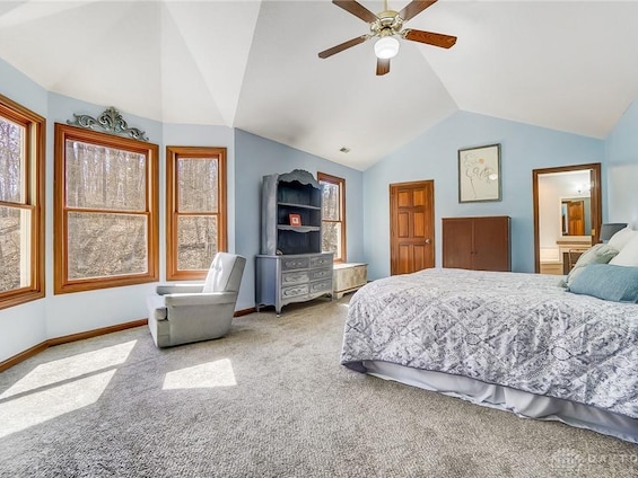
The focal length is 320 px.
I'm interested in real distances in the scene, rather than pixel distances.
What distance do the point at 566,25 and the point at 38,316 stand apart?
5535 millimetres

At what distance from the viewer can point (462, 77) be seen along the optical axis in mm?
4400

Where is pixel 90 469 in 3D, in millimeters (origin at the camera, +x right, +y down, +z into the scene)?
(-1070, 1081, 1486)

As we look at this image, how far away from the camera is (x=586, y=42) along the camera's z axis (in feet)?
9.52

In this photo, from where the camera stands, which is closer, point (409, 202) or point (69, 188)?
point (69, 188)

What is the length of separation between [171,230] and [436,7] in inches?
153

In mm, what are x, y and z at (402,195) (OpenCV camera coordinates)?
(1683, -882, 6555)

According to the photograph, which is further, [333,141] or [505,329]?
[333,141]

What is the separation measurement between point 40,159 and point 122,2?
1692 mm

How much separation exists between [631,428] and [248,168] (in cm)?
436

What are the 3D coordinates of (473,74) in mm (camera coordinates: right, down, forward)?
(2006, -2138, 4229)

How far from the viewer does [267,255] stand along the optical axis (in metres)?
4.55

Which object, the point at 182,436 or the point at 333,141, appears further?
the point at 333,141

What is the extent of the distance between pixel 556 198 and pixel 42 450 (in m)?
8.64

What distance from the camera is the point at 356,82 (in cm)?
426

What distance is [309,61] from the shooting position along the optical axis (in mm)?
3678

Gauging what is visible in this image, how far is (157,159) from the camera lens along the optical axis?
4118mm

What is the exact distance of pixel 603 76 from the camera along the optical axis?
3246 millimetres

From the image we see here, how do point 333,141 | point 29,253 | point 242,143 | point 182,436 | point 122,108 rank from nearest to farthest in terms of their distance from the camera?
point 182,436 < point 29,253 < point 122,108 < point 242,143 < point 333,141

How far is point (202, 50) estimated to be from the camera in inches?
133

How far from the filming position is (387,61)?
299 centimetres

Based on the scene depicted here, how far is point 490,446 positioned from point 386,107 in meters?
4.57

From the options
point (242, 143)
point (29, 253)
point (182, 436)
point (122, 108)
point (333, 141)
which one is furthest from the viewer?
point (333, 141)
